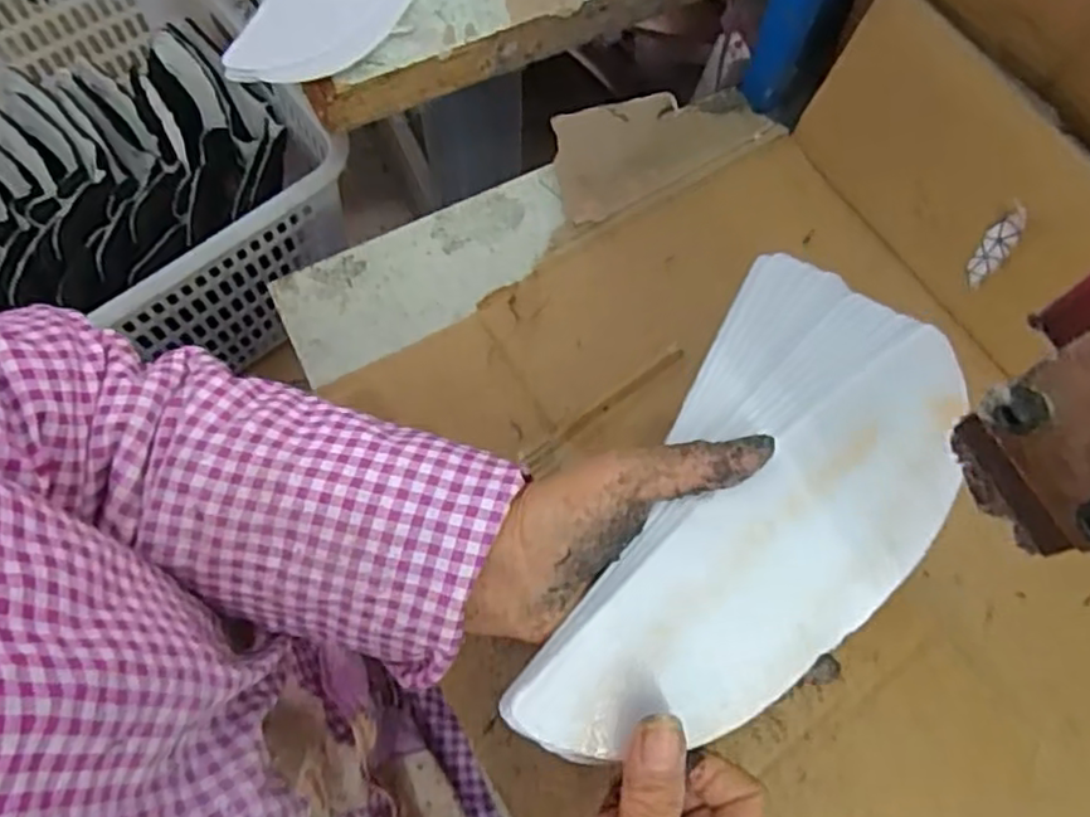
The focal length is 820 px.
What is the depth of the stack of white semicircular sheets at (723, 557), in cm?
32.0
